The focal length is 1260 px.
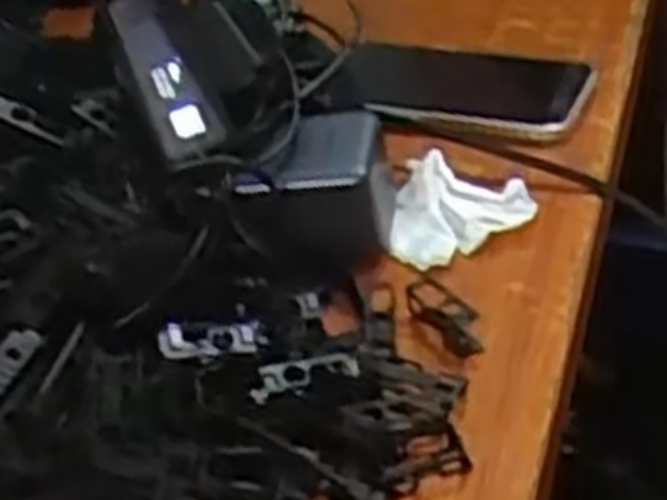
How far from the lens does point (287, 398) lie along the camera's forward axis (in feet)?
1.564

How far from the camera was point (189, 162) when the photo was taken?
53.6cm

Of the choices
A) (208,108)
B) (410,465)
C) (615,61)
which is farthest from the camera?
(615,61)

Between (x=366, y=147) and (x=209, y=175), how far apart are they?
0.071 m

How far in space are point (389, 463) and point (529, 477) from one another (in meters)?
0.052

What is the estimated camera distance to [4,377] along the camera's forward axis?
484 mm

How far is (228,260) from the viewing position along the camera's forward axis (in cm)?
55.1

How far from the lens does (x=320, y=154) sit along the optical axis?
1.862 ft

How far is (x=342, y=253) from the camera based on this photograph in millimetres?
562

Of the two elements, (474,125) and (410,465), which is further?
(474,125)

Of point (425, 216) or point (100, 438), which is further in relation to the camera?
point (425, 216)

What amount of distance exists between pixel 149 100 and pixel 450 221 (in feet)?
0.497

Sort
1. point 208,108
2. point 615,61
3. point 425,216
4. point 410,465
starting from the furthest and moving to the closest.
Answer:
1. point 615,61
2. point 425,216
3. point 208,108
4. point 410,465

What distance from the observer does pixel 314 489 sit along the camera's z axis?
45.1 cm

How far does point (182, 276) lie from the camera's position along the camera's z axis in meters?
0.526

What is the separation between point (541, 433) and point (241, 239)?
0.159 m

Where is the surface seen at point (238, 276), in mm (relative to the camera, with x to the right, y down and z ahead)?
(-40, 11, 538)

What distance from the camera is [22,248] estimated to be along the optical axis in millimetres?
514

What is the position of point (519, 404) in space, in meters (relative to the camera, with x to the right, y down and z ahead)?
(0.073, 0.061, 0.492)

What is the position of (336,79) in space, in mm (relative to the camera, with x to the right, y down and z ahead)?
(1, -83, 618)

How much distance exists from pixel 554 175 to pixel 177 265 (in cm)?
19.5

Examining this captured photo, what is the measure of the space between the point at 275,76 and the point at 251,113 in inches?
0.94
